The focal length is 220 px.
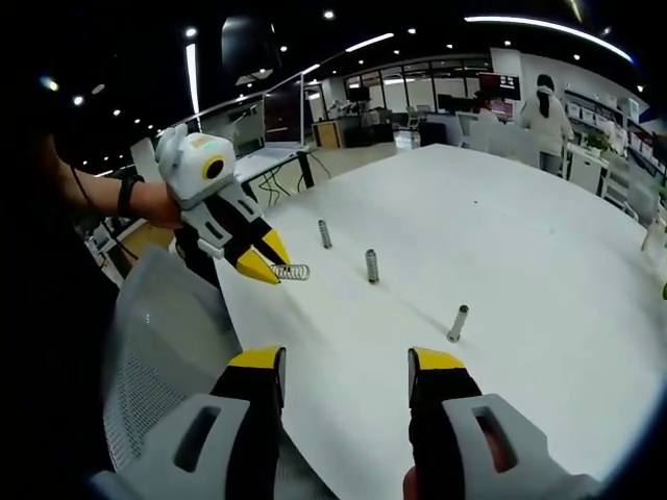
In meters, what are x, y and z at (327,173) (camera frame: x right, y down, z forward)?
(-0.216, -1.257, 3.255)

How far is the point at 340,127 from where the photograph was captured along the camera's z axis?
457.5 cm

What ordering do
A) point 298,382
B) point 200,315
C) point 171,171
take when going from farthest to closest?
point 200,315
point 298,382
point 171,171

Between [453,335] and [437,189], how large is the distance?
460mm

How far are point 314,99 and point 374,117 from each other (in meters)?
1.863

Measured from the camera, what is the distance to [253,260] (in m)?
0.211

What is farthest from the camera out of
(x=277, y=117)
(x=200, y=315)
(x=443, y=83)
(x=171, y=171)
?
(x=443, y=83)

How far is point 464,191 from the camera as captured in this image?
53.0cm

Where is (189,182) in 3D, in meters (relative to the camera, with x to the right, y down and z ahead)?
(-0.141, -0.067, 0.161)

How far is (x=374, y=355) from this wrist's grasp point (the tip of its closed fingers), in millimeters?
132

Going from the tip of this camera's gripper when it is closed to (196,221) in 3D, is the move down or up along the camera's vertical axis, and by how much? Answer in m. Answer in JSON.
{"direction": "up", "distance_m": 0.096}

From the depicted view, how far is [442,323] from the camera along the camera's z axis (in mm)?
252

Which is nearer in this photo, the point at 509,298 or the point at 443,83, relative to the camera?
the point at 509,298

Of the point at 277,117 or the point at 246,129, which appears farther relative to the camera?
the point at 246,129

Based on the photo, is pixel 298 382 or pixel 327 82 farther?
pixel 327 82

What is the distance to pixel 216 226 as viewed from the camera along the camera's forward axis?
203 millimetres

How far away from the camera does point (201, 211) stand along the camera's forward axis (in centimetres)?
19.8

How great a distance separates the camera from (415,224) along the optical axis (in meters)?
0.439

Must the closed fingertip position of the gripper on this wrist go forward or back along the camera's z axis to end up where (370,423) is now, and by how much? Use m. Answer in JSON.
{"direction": "forward", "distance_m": 0.050}

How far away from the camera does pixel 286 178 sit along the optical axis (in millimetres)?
3600

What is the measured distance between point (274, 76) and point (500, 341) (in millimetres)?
6929

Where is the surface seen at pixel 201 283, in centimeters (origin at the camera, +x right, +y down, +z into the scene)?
(-26.8, 5.6, 36.0)

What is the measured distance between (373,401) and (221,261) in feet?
1.454

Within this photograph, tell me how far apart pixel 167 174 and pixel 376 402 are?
0.315 m

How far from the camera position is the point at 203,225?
195 millimetres

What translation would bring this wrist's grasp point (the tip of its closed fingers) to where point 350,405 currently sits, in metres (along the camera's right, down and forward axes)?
(0.006, 0.099, 0.070)

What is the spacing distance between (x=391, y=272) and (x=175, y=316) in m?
0.358
